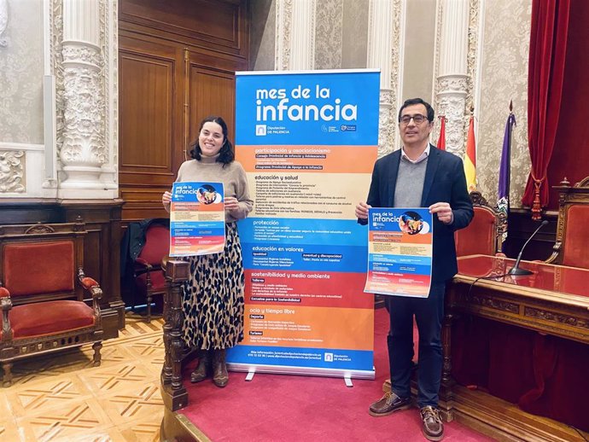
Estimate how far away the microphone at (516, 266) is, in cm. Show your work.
Opposite edges: (547, 220), (517, 276)
True size across the view ≈ 32.7 cm
Size in the image = √((547 - 517)² + (276 - 220)²) = 64 px
Focal length ≈ 440 px
Distance from the camera = focal length · true size / size in the image = 440 · 32.7 / 64 = 224.8 cm
